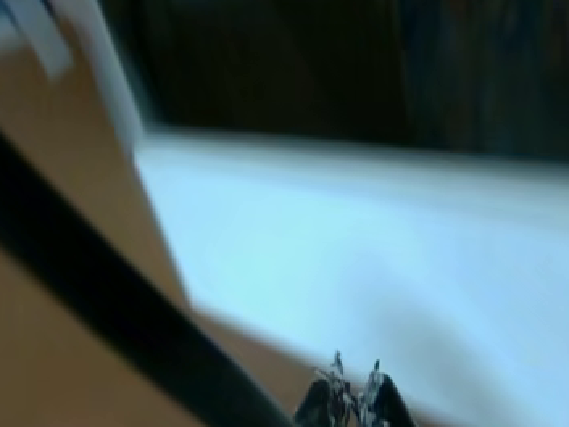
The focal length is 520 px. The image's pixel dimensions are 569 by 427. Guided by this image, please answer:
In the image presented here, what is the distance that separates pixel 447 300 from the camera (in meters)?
0.600

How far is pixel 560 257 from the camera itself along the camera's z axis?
466 millimetres

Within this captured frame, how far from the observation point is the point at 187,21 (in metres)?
1.078

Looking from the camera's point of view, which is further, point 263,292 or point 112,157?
point 112,157

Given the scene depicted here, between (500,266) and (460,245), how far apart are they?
4.8 cm

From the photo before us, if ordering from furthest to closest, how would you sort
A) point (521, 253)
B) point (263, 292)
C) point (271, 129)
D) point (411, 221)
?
point (271, 129) → point (263, 292) → point (411, 221) → point (521, 253)

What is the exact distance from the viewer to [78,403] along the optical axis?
0.966 meters

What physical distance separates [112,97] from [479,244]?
73.2 cm

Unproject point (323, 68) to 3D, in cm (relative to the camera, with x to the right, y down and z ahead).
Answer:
(7.8, -28.0, 102.2)

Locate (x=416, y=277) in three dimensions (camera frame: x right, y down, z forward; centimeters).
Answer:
(16.2, 7.9, 62.2)

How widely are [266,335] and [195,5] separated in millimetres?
665

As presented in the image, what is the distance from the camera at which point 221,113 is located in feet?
3.725

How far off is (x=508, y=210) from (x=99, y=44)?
776mm

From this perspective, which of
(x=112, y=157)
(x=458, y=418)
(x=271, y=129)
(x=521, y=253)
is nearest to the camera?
(x=521, y=253)

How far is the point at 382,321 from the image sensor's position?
71.0 cm

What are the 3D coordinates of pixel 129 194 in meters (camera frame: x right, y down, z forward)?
(-0.291, -0.036, 1.040)

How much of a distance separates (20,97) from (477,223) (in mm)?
750

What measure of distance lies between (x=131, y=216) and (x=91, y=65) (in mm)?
282

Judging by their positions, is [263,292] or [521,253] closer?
[521,253]

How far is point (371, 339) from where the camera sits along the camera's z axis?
74.9 centimetres

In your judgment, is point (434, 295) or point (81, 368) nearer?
point (434, 295)

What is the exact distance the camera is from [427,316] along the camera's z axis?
2.091 feet

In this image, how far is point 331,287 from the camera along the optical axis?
0.760m
